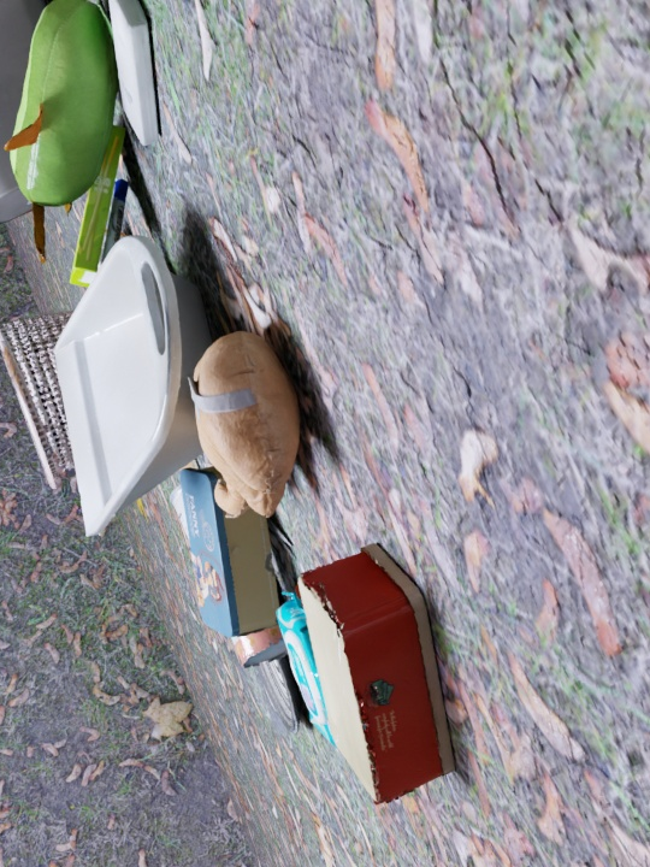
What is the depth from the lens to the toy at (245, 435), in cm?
90.5
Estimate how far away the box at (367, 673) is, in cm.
78.5
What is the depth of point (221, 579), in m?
1.194
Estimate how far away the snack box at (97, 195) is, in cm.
116.6
